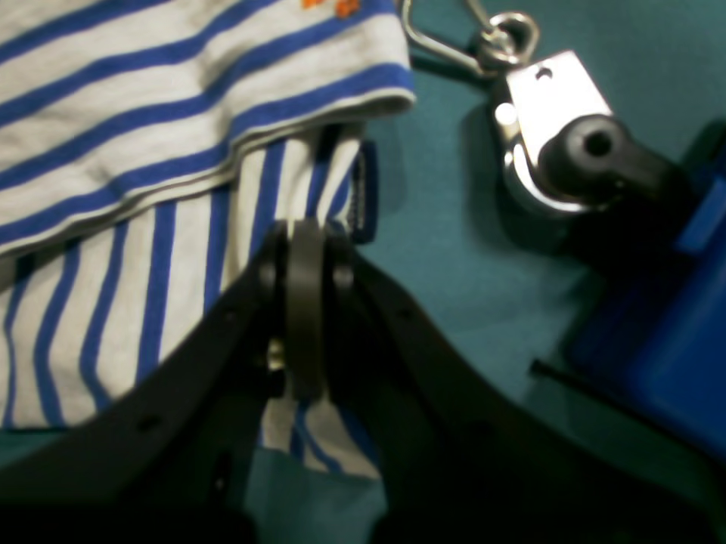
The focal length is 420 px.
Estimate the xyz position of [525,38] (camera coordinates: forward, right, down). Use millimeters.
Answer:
(130, 48, -70)

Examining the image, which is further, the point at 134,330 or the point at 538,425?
the point at 134,330

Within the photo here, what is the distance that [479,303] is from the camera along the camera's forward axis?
143 millimetres

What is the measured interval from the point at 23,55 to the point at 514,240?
163 millimetres

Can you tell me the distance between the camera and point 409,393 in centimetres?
6.9

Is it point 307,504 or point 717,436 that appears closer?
point 717,436

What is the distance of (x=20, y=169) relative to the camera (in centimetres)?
11.8

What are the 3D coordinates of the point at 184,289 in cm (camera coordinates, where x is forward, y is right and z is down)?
(13.0, -5.8, 0.6)

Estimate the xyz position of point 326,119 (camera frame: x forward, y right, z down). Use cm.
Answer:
(11.7, -1.1, -4.3)

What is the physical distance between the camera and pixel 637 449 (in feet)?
0.50

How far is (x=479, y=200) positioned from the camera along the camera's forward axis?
140 mm

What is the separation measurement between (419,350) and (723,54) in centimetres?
14.7

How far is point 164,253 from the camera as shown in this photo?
0.13 metres

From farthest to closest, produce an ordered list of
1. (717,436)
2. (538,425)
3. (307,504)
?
(307,504) → (717,436) → (538,425)

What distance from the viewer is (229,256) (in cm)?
13.1

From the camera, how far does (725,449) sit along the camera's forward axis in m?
0.11

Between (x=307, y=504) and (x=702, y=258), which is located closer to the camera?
(x=702, y=258)

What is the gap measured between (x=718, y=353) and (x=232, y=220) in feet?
0.44

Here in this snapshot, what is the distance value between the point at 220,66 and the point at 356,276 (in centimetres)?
7.9

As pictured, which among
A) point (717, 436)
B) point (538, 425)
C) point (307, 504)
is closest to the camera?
point (538, 425)

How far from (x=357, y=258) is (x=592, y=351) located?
80 mm

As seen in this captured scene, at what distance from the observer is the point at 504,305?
14.4cm

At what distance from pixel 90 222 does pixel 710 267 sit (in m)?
0.17
